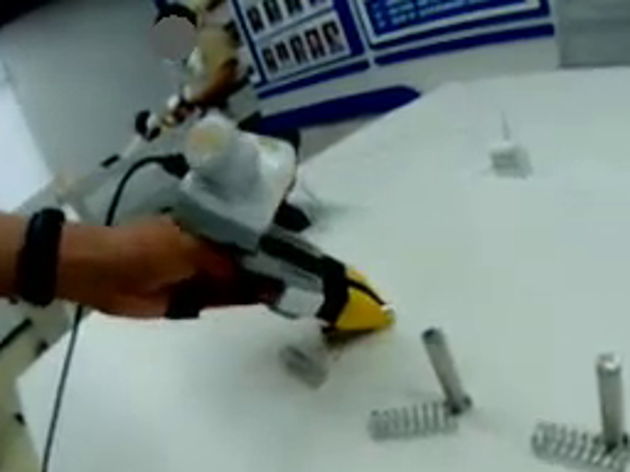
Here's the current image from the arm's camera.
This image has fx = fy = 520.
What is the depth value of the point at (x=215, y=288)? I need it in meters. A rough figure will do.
0.35 meters
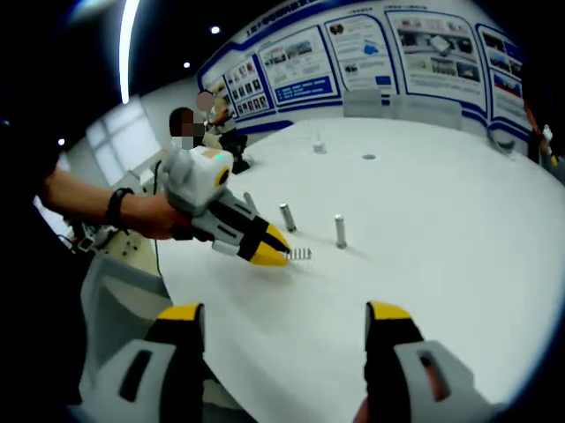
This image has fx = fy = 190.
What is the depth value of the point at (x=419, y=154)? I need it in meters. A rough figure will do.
0.43 meters
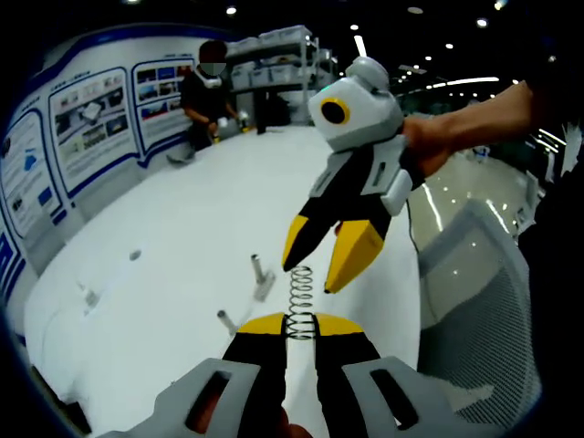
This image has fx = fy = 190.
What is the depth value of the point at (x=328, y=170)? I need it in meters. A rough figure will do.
0.18 meters
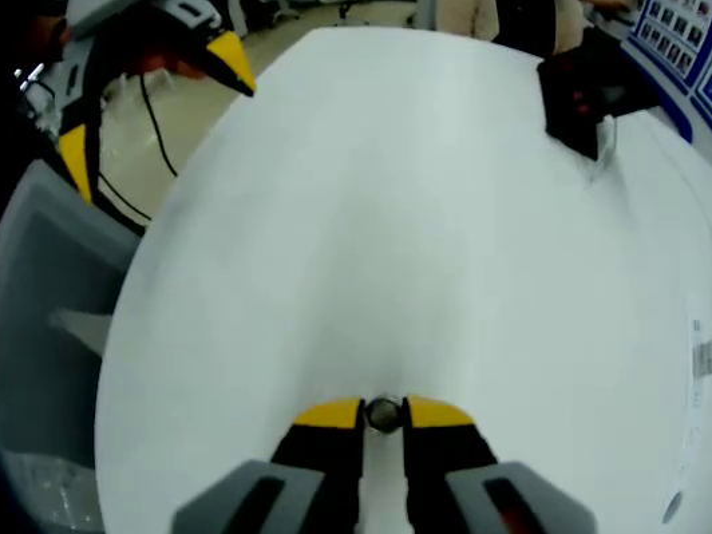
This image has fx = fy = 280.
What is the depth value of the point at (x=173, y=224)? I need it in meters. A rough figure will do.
0.22 meters
